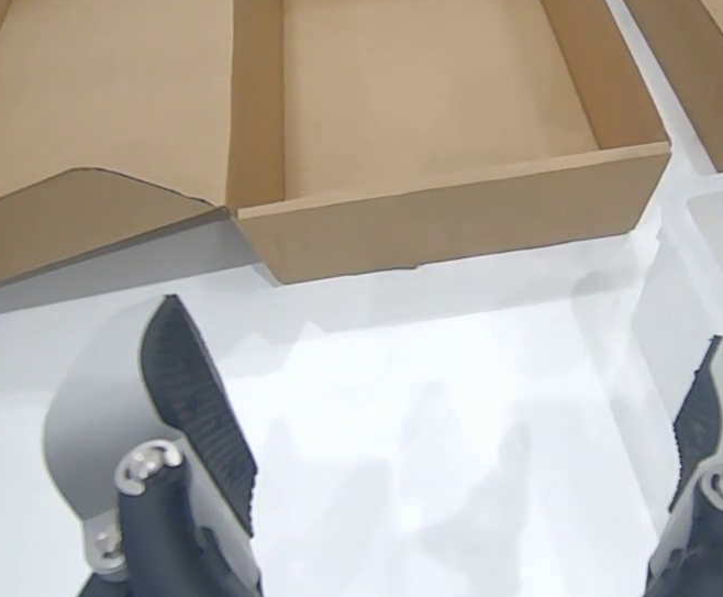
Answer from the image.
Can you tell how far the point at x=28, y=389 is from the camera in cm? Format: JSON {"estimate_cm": 29.8}
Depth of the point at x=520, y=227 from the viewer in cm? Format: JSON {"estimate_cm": 27.5}
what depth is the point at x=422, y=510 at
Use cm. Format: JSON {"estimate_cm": 23.9}
